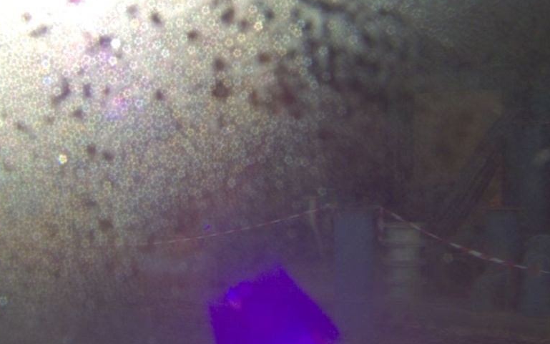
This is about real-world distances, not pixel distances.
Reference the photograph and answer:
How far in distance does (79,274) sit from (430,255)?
398cm

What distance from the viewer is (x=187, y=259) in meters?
7.93

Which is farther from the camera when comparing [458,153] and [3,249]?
[458,153]

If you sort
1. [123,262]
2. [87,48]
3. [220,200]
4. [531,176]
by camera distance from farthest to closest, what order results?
[87,48] > [220,200] > [531,176] > [123,262]

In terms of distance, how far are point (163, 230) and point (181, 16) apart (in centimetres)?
888

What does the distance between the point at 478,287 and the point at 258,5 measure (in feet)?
32.7

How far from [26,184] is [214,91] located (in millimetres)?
14223

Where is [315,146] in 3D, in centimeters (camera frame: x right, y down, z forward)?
(117, -77, 2214)

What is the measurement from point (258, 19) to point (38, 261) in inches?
372

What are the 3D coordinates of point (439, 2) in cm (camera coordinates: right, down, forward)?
(329, -334, 1501)

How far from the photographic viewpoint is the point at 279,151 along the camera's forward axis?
22.6 meters

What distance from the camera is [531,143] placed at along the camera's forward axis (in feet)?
28.9

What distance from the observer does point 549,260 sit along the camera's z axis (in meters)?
7.12

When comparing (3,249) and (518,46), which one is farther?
(518,46)

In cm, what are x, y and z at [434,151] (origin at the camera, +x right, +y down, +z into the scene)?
(302, -39, 1431)

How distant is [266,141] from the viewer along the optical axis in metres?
22.6

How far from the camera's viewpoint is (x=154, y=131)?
28.2ft

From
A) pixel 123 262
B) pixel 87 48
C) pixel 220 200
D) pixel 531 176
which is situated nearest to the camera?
pixel 123 262

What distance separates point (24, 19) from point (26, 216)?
9009 mm

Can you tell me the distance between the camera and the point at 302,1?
15424 mm

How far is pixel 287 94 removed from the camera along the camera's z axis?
22.5 m

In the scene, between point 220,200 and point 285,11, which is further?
point 285,11

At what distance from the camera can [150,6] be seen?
15872mm
